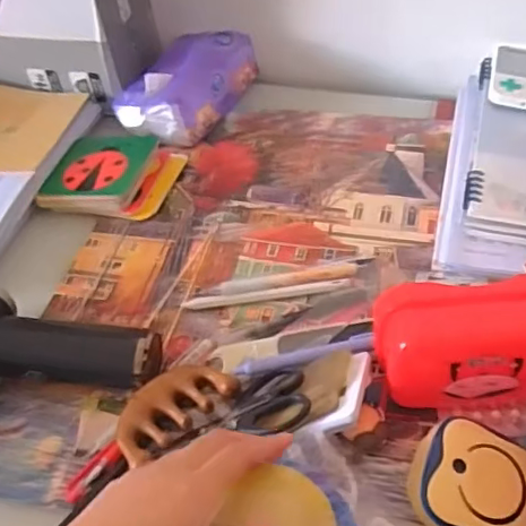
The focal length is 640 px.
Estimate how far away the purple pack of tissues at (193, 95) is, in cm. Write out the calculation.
Endpoints: (143, 133), (244, 34)
Actual span ≈ 16.0 cm
Span in the image = sqrt((244 - 143)^2 + (133 - 34)^2) = 141 px
Depth = focal length * actual span / span in the image = 640 * 16.0 / 141 = 72.6 cm
